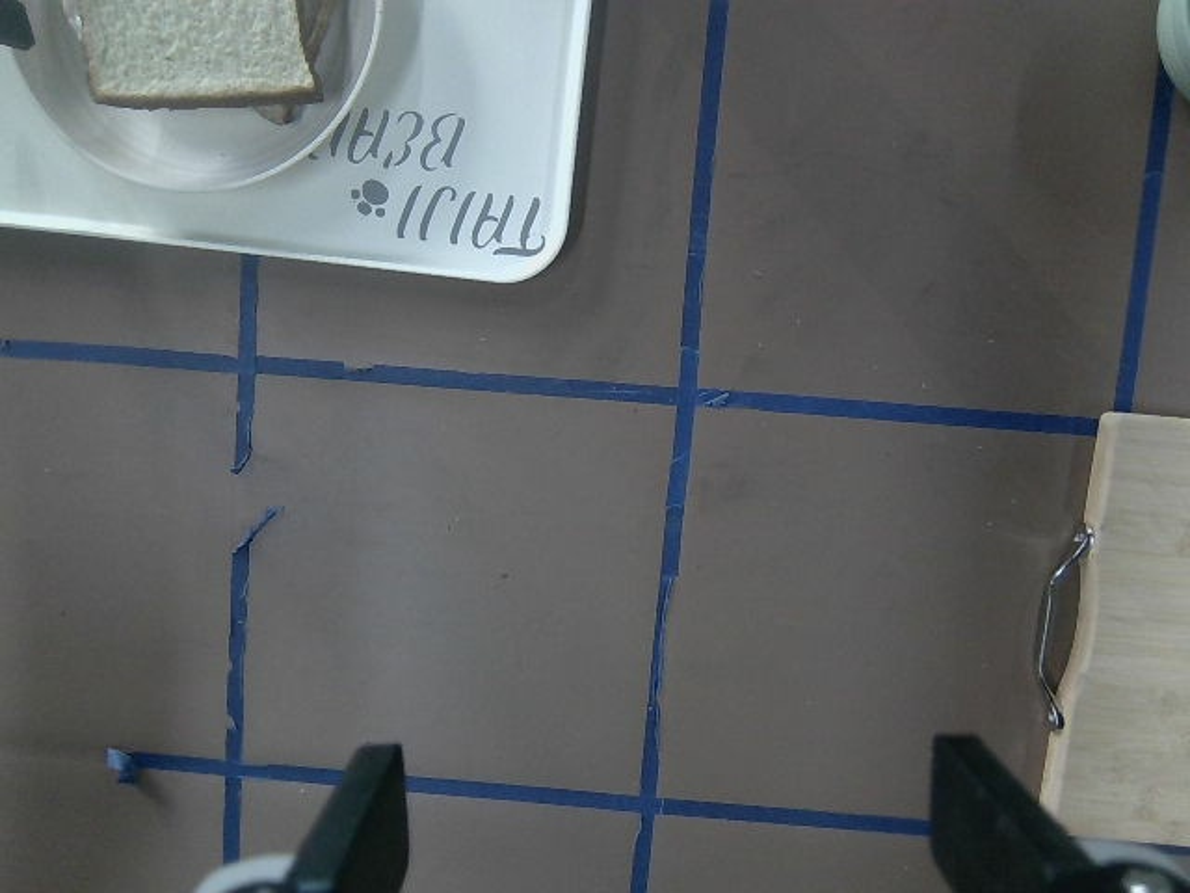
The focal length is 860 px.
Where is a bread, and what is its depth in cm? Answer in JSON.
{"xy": [158, 54], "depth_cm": 42.5}
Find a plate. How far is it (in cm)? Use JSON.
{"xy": [199, 149], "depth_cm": 46.8}
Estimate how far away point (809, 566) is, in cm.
48.4
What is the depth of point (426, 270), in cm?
46.3
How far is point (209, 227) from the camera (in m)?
0.471
